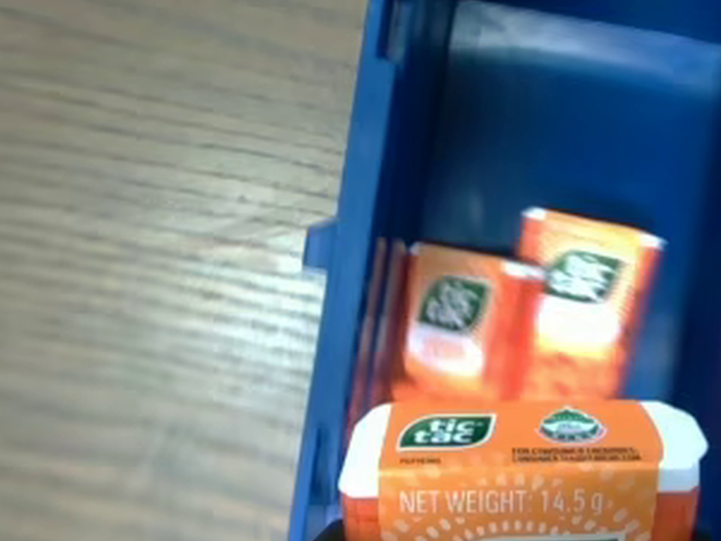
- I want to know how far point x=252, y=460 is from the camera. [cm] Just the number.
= 23.6
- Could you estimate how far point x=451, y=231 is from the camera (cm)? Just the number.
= 21.7
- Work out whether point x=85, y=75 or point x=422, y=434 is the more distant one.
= point x=85, y=75
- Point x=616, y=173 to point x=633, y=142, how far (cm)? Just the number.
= 1.0
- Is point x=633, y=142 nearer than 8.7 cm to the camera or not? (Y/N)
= N
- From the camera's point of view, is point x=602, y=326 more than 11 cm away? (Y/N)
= Y
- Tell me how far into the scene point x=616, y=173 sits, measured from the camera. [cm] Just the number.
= 21.0
